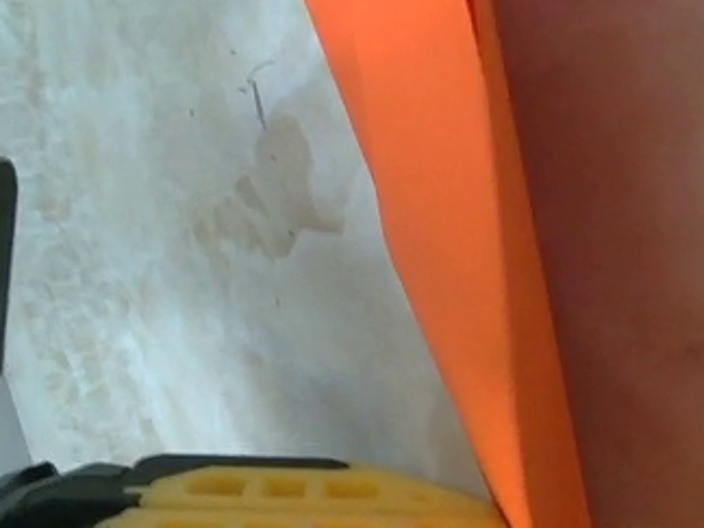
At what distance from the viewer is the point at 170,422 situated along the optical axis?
303mm

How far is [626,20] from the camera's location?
0.10m

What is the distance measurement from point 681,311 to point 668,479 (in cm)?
2.4

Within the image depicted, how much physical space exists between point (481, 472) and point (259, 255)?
81 mm

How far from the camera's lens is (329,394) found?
0.19 m

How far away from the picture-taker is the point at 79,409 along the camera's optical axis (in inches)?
16.93

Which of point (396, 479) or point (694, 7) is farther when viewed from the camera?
point (396, 479)

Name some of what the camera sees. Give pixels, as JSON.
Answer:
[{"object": "folded layers", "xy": [420, 85]}]

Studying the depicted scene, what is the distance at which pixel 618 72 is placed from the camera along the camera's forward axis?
0.10m

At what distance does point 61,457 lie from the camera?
0.51 m

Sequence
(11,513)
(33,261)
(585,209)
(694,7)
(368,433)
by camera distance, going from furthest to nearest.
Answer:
(33,261), (368,433), (11,513), (585,209), (694,7)

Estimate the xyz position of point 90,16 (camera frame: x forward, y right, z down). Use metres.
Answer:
(0.260, -0.076, -0.073)

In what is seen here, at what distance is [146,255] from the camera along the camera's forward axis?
0.899 ft

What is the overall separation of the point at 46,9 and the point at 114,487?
200 mm

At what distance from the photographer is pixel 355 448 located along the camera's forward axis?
0.19 m

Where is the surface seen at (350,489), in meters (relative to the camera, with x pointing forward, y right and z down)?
(0.154, 0.000, 0.040)

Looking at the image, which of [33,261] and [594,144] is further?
[33,261]

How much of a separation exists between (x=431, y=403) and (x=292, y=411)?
2.48 inches
